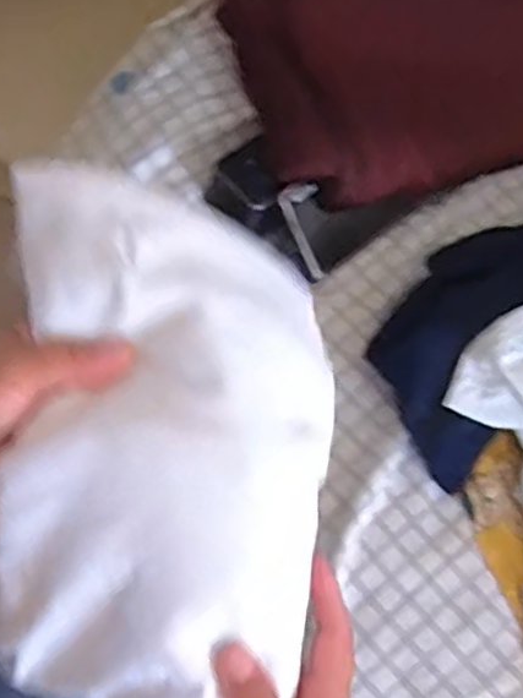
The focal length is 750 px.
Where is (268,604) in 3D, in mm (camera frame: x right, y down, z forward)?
(4, 117, 332)

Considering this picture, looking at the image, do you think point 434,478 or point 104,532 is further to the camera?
point 434,478

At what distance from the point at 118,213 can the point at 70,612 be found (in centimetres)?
18.7

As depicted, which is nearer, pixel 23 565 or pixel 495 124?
pixel 23 565

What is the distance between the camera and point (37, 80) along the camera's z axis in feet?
4.42

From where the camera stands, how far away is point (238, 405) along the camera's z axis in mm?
341

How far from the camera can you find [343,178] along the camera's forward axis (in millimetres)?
593

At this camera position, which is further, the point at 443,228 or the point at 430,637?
the point at 443,228

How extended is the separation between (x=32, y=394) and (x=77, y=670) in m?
0.13

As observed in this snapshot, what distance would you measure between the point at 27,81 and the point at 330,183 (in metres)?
0.94

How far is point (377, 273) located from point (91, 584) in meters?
0.38

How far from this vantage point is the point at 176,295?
35.2cm

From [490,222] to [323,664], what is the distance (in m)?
0.44

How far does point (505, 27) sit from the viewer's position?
0.58m

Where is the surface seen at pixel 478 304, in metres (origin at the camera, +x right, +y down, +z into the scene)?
(0.147, -0.027, 0.542)

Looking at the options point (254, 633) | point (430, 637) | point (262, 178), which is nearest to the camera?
point (254, 633)

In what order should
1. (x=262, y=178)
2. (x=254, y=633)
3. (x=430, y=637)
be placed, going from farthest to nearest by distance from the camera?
(x=262, y=178), (x=430, y=637), (x=254, y=633)

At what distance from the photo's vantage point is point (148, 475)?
0.33m

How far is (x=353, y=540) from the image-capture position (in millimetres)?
526

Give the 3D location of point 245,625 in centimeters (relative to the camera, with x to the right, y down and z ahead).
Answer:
(-0.7, 12.5, 32.5)

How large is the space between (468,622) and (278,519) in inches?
9.80

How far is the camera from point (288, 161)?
1.941ft

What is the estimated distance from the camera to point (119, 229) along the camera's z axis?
35.0 cm
